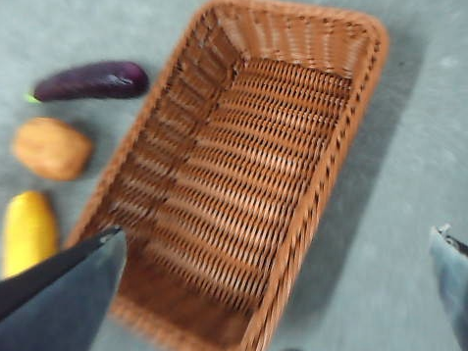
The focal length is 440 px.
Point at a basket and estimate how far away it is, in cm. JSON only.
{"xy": [239, 175], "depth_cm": 39.8}
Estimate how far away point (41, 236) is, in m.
0.42
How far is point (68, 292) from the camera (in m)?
0.09
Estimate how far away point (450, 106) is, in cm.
37.8
